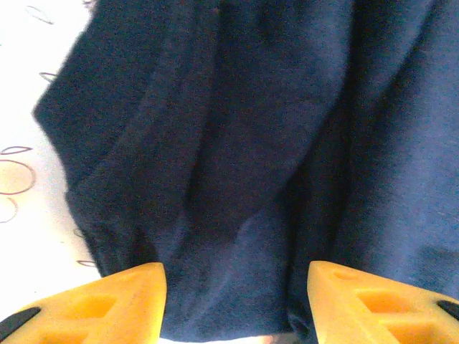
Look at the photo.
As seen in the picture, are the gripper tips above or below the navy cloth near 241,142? Below
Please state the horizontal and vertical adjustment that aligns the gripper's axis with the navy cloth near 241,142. 2 mm to the right, 36 mm up
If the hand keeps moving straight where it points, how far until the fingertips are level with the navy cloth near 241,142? Approximately 29 mm
